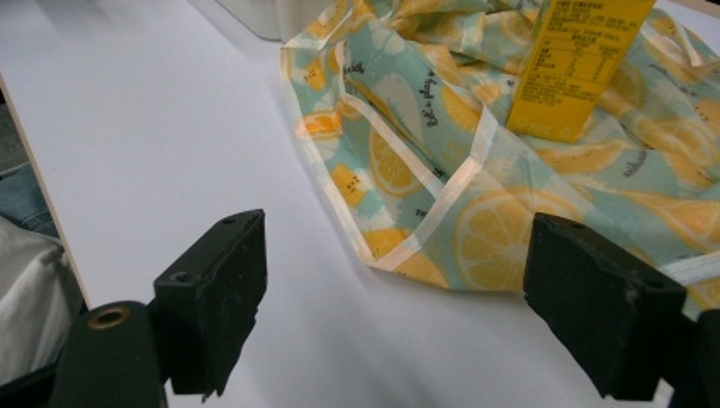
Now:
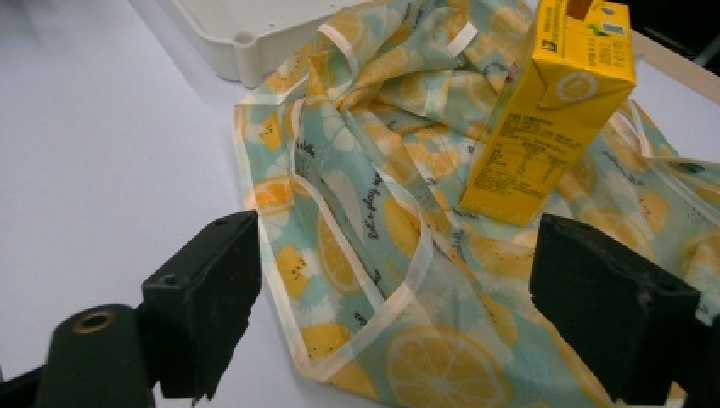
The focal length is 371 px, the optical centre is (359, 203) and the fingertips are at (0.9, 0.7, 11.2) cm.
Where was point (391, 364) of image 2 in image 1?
[461, 243]
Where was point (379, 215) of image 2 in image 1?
[437, 100]
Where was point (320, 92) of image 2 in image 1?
[365, 12]
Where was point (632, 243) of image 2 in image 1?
[693, 144]
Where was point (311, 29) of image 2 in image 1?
out of view
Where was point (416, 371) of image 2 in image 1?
[489, 244]
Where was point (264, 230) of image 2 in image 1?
[316, 151]
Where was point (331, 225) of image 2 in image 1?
[385, 133]
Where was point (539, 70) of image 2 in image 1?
out of view
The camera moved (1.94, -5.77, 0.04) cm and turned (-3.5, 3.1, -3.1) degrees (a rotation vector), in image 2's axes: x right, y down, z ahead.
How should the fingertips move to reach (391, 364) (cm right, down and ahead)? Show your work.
In image 1: (461, 243)
Lens distortion: small
Without the rotation = (461, 243) rotated by (3.5, -3.1, 3.1) degrees = (438, 225)
Shift in y = 225 - 364 = -139 px
Pixels from centre = 225 - 203 = 22 px
Depth = (focal length × move down - pixels from centre × move ahead) / shift = (371 × (-5.77) - 22 × 0.04) / (-139) = (-2140.67 - 0.88) / (-139) = -2141.55 / (-139) = 15.4 cm
Right of the camera = (x - centre x) × depth / focal length = (391 - 359) × 15.4 / 371 = 1.3 cm
Down from the camera = (y - centre y) × depth / focal length = (364 - 203) × 15.4 / 371 = 6.7 cm
Offset = (right, down, depth) - fingertips = (1.3, 6.7, 15.4) - (0.9, 0.7, 11.2) = (0.4, 6.0, 4.2) cm
Between the fingers? no
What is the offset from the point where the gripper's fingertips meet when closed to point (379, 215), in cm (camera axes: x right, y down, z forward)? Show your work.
In image 1: (437, 100)
Lens distortion: small
Without the rotation = (437, 100) rotated by (3.5, -3.1, 3.1) degrees = (424, 80)
Shift in y = 80 - 215 = -135 px
Pixels from centre = 80 - 203 = -123 px
Depth = (focal length × move down - pixels from centre × move ahead) / shift = (371 × (-5.77) - (-123) × 0.04) / (-135) = (-2140.67 - (-4.92)) / (-135) = -2135.75 / (-135) = 15.8 cm
Right of the camera = (x - centre x) × depth / focal length = (379 - 359) × 15.8 / 371 = 0.9 cm
Down from the camera = (y - centre y) × depth / focal length = (215 - 203) × 15.8 / 371 = 0.5 cm
Offset = (right, down, depth) - fingertips = (0.9, 0.5, 15.8) - (0.9, 0.7, 11.2) = (0.0, -0.2, 4.6) cm
Between the fingers? no
